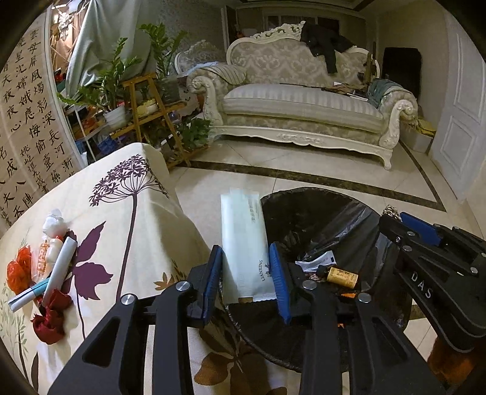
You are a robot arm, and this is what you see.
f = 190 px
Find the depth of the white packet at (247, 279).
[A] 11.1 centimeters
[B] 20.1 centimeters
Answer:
A
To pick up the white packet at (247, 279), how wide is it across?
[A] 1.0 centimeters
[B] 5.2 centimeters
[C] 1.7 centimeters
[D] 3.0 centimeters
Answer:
D
